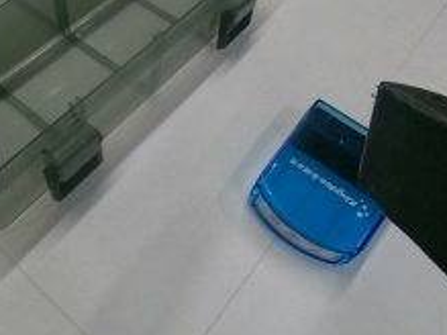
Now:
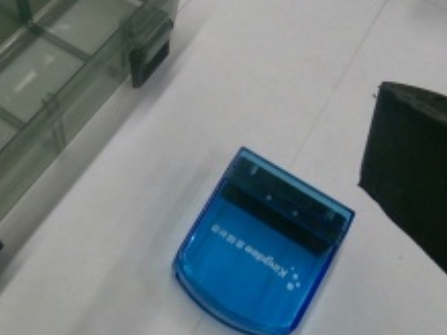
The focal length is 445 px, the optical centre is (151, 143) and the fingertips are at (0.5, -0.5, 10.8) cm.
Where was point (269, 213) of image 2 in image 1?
[341, 154]
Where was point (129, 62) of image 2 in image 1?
[219, 22]
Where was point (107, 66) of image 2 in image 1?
[193, 29]
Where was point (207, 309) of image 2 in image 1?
[279, 234]
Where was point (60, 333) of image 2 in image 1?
[148, 239]
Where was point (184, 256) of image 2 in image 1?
[264, 182]
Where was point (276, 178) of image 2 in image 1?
[348, 127]
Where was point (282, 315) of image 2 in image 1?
[350, 240]
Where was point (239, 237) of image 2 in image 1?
[315, 170]
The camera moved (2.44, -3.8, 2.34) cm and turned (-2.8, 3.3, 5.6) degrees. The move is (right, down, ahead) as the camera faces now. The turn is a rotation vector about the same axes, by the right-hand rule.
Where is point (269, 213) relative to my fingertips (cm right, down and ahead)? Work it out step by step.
Same point in image 1: (341, 154)
Lens distortion: small
Corrected for the turn = (341, 154) rotated by (2.8, -3.3, -5.6) degrees = (311, 115)
Shift in y = 115 - 213 = -98 px
Pixels from centre = 115 - 143 = -28 px
Depth = (focal length × move down - pixels from centre × move ahead) / shift = (445 × (-3.8) - (-28) × 2.34) / (-98) = (-1691 - (-65.52)) / (-98) = -1625.48 / (-98) = 16.6 cm
Right of the camera = (x - centre x) × depth / focal length = (269 - 151) × 16.6 / 445 = 4.4 cm
Down from the camera = (y - centre y) × depth / focal length = (213 - 143) × 16.6 / 445 = 2.6 cm
Offset = (right, down, depth) - fingertips = (4.4, 2.6, 16.6) - (0.5, -0.5, 10.8) = (3.9, 3.1, 5.8) cm
Would closing now pinch that exact spot? no
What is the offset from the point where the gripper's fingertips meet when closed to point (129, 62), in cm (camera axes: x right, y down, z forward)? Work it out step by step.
Same point in image 1: (219, 22)
Lens distortion: small
Corrected for the turn = (219, 22) rotated by (2.8, -3.3, -5.6) degrees = (181, -6)
Shift in y = -6 - 62 = -68 px
Pixels from centre = -6 - 143 = -149 px
Depth = (focal length × move down - pixels from centre × move ahead) / shift = (445 × (-3.8) - (-149) × 2.34) / (-68) = (-1691 - (-348.66)) / (-68) = -1342.34 / (-68) = 19.7 cm
Right of the camera = (x - centre x) × depth / focal length = (129 - 151) × 19.7 / 445 = -1.0 cm
Down from the camera = (y - centre y) × depth / focal length = (62 - 143) × 19.7 / 445 = -3.6 cm
Offset = (right, down, depth) - fingertips = (-1.0, -3.6, 19.7) - (0.5, -0.5, 10.8) = (-1.5, -3.1, 8.9) cm
Would closing now pinch that exact spot? no
